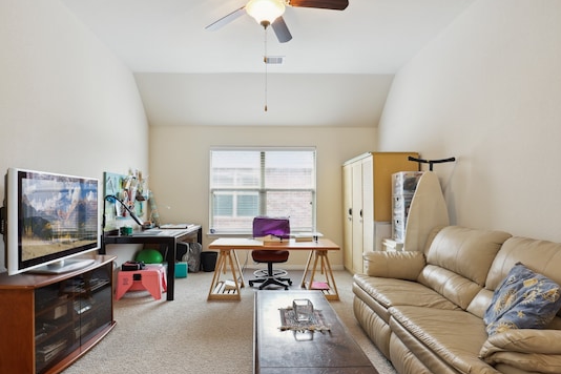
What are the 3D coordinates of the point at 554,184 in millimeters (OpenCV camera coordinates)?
(1895, -15, 2367)

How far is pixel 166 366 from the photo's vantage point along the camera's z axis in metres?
2.30

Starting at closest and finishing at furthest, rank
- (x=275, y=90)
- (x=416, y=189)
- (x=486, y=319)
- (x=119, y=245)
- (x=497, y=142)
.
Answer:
(x=486, y=319)
(x=497, y=142)
(x=416, y=189)
(x=119, y=245)
(x=275, y=90)

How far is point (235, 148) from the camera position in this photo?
19.1ft

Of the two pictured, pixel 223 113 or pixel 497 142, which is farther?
pixel 223 113

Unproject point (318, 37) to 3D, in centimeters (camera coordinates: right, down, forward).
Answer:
(43, -171, 386)

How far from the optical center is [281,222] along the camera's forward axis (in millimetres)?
4473

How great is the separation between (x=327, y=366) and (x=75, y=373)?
179cm

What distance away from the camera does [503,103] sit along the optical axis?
286cm

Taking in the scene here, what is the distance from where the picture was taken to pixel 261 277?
4623 mm

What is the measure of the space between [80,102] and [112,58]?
109cm

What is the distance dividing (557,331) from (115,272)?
4.36 meters

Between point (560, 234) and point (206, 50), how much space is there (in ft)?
13.0

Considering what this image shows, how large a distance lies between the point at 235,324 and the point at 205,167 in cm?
324

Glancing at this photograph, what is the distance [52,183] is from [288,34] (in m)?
2.28

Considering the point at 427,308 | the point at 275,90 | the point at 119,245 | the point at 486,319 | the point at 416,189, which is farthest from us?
the point at 275,90

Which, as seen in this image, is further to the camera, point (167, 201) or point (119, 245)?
point (167, 201)

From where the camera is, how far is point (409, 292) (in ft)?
8.78

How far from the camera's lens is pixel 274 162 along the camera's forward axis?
5893mm

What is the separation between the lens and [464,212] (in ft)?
11.1

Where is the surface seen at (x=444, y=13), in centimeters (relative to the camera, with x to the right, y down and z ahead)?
(163, -173, 342)

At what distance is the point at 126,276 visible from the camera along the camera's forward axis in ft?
12.7

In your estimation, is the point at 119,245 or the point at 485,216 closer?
the point at 485,216
